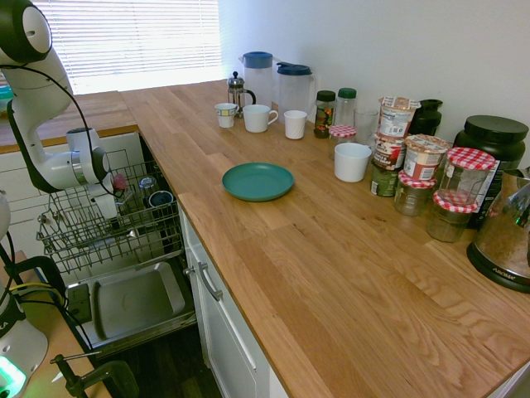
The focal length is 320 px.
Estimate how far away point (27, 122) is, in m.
0.705
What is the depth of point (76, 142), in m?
0.862
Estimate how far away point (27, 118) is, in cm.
69.8
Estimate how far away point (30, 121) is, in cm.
70.4
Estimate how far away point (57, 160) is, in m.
0.819
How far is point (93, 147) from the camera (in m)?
0.871
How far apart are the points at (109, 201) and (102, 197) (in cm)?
2.3
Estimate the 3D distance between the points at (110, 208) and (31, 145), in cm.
26.9
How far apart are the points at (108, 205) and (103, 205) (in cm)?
1.5
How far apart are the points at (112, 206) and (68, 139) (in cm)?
21.6
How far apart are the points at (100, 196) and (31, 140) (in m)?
0.240
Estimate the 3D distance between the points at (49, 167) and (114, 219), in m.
0.298
